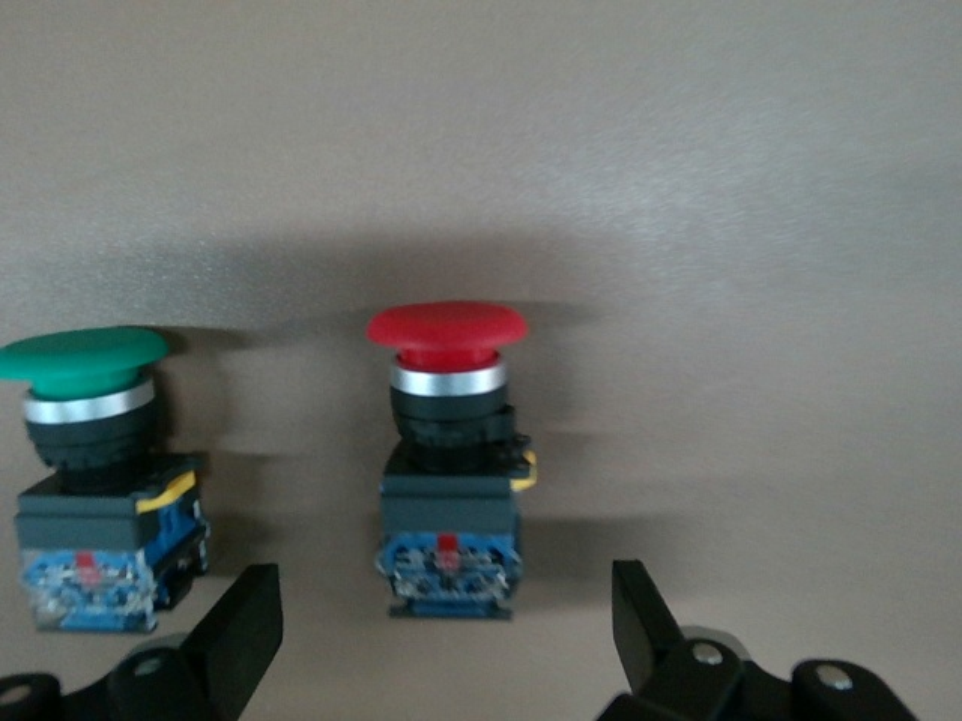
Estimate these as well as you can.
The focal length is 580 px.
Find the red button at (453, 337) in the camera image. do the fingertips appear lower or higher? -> Lower.
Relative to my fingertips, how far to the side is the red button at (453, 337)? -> 0.3 centimeters right.
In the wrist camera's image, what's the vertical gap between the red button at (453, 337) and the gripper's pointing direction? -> 6.9 centimeters up.
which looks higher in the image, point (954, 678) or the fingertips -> The fingertips.
